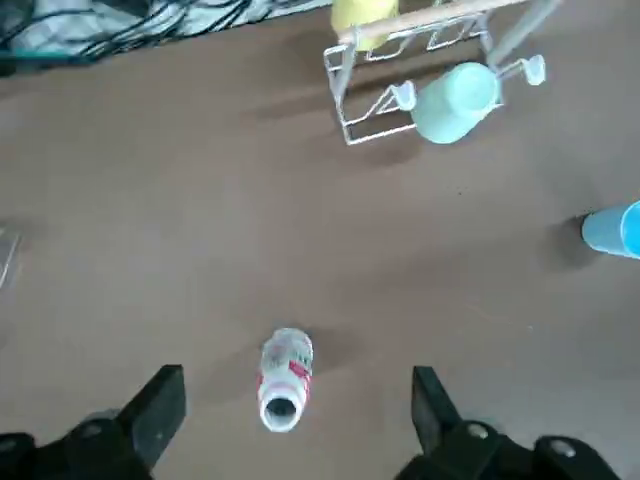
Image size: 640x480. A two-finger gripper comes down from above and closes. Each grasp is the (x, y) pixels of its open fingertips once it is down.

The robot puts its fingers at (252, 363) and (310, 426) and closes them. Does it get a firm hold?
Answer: Yes

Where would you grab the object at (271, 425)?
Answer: [[249, 384], [318, 390]]

